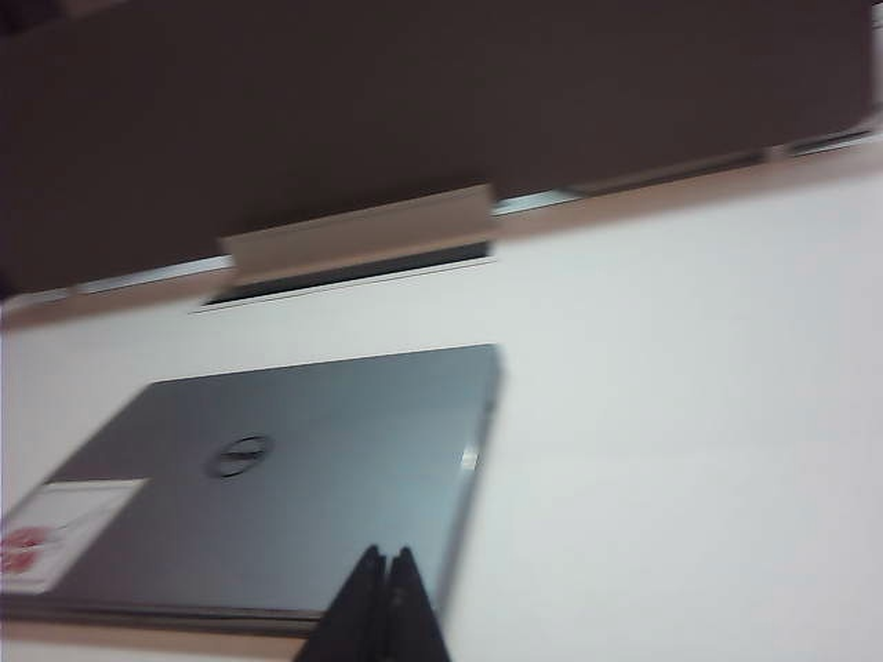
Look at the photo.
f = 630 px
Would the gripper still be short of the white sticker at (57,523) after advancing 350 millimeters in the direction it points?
no
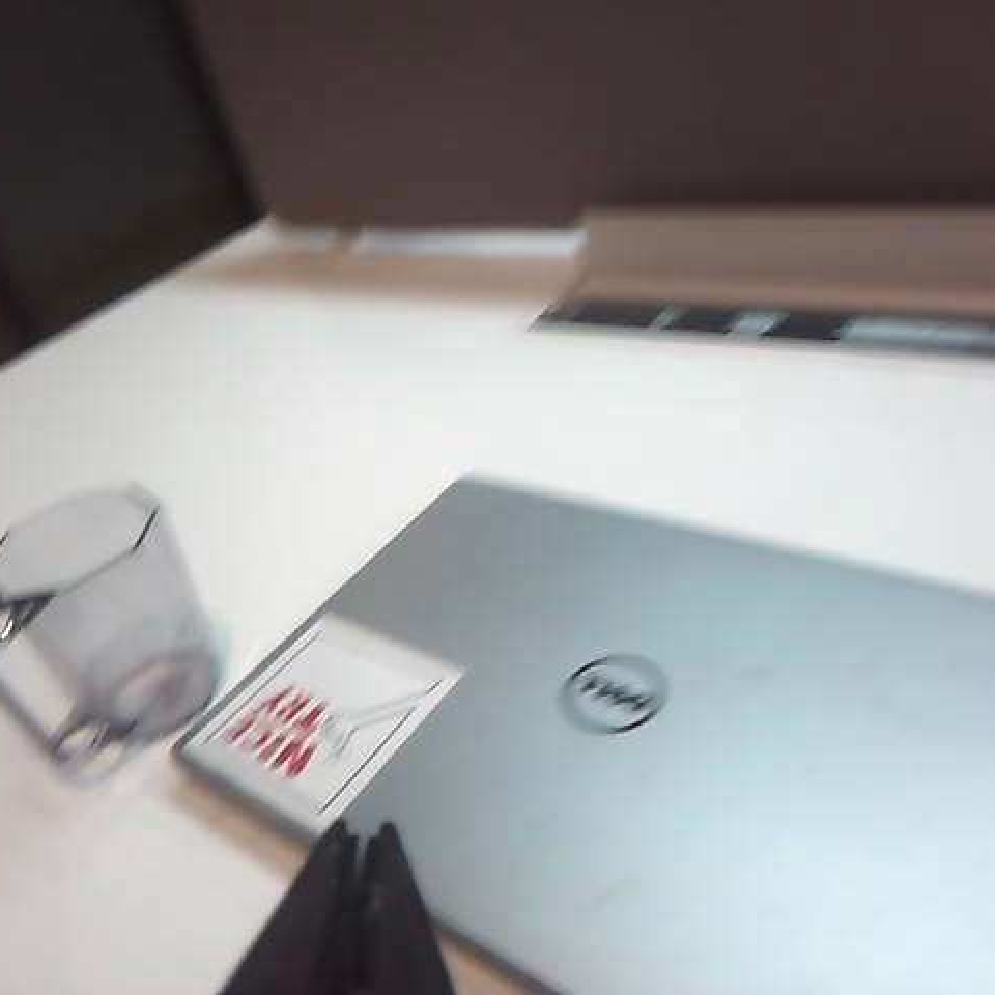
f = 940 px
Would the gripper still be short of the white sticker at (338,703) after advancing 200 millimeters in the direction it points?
yes
